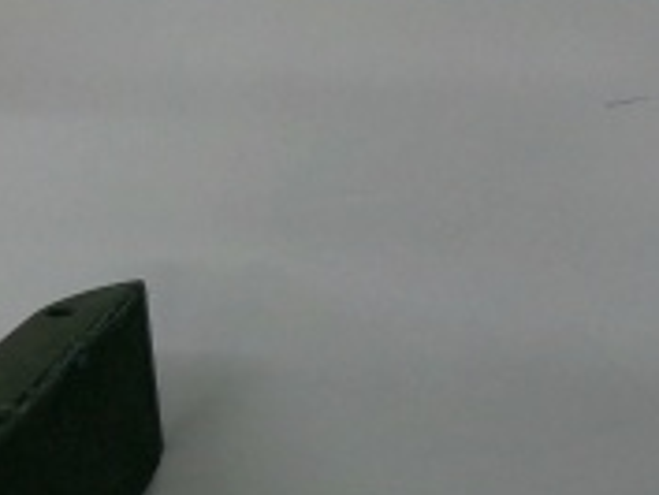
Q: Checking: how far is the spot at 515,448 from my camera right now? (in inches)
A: 3.8 inches
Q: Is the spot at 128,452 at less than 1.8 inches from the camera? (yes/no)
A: No
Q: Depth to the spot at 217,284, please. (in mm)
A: 113 millimeters
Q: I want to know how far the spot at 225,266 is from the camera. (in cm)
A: 11.4 centimeters
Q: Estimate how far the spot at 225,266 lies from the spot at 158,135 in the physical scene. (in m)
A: 0.025 meters
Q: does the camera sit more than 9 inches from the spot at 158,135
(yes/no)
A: No
